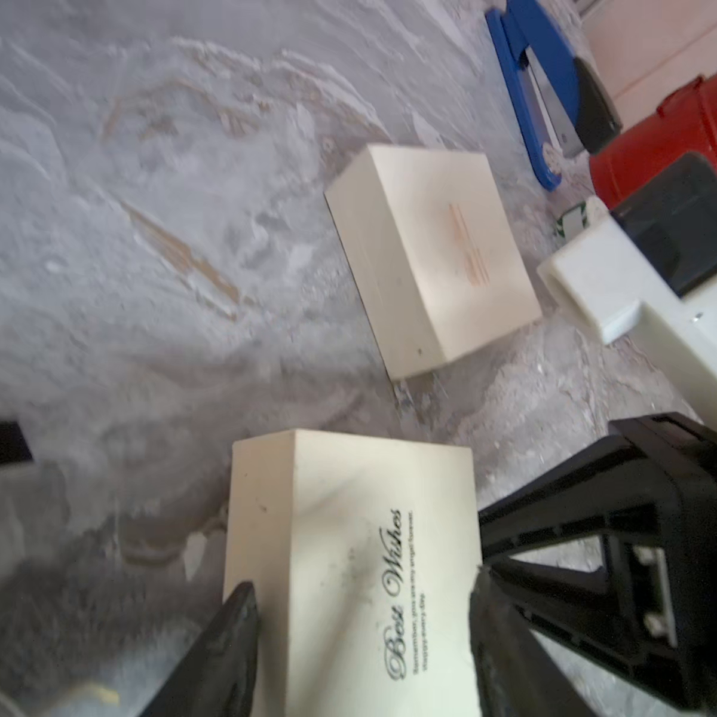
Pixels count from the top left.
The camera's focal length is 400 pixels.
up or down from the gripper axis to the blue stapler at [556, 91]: up
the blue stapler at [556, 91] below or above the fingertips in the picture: above
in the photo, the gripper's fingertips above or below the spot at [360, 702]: above
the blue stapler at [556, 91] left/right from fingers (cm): right by 15
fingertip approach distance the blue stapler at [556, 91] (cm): 31
